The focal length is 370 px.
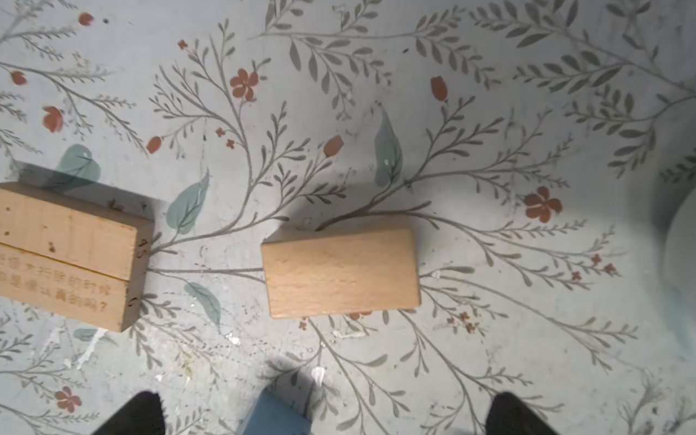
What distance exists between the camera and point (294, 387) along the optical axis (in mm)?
183

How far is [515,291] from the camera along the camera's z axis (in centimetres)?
16.9

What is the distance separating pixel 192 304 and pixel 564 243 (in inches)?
6.83

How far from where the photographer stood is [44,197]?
162 mm

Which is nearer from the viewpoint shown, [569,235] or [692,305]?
[692,305]

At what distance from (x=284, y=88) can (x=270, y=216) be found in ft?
0.180

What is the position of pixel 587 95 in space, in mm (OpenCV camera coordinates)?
(97, -47, 155)

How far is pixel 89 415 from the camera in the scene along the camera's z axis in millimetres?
192

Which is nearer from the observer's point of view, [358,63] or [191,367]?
[358,63]

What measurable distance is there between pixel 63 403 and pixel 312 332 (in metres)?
0.142

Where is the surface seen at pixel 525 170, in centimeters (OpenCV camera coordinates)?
(7.5, -1.9, 16.1)

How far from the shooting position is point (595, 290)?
16.7 centimetres

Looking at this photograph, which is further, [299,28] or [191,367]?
[191,367]

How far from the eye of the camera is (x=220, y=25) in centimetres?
15.8

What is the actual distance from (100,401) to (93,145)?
0.125 metres

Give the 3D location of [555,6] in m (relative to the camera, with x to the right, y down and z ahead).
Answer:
(0.083, -0.080, 0.150)

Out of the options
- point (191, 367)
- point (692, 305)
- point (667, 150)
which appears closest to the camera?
point (692, 305)

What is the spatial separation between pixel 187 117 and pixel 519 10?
14.9 cm

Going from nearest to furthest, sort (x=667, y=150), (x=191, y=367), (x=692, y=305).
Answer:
1. (x=692, y=305)
2. (x=667, y=150)
3. (x=191, y=367)

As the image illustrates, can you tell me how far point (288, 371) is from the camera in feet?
0.596

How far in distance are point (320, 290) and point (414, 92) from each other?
0.088m

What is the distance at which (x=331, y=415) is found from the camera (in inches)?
7.25

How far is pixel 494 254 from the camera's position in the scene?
167mm
